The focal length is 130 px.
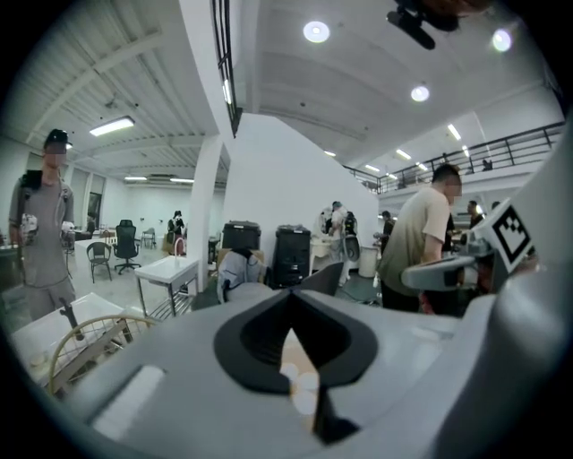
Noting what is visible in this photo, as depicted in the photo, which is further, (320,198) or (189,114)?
(320,198)

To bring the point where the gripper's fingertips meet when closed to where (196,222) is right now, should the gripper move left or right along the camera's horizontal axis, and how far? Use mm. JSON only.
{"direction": "left", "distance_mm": 1223}

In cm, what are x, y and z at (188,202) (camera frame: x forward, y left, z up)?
(418.5, 357.0, 77.7)

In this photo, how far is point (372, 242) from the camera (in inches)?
132.42

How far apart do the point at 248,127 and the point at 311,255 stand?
3080 millimetres

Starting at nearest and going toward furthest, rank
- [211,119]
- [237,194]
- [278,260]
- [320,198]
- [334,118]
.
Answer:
[211,119]
[278,260]
[237,194]
[320,198]
[334,118]

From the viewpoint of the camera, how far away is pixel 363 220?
328.5cm

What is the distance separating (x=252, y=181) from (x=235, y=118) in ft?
5.595

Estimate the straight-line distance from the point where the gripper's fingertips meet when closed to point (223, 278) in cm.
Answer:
109.3

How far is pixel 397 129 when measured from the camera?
13.990 ft

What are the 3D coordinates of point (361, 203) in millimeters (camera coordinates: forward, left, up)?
(3281, -1953, 547)

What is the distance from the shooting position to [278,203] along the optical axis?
2.746 metres

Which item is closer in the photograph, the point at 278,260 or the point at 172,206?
the point at 278,260

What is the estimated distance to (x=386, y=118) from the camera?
400.6cm

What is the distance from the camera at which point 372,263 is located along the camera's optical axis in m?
2.821

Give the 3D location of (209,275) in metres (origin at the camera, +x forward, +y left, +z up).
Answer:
(2.201, 1.436, -0.965)

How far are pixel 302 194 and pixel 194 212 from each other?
208.1 centimetres

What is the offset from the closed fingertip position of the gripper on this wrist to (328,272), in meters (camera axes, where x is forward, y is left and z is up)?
(0.859, -0.302, -0.316)

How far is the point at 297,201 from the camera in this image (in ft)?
9.344

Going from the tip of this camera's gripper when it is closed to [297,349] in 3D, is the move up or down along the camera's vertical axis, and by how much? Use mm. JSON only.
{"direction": "down", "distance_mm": 384}

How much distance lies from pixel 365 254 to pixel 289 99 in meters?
6.052

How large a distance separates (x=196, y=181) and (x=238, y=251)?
1156 millimetres

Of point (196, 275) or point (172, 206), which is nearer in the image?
point (196, 275)

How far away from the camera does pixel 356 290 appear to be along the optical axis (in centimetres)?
215.3

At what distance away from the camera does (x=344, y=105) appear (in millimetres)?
4049

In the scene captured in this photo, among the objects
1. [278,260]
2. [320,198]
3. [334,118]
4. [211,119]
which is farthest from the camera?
[334,118]

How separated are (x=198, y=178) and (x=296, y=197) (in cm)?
188.9
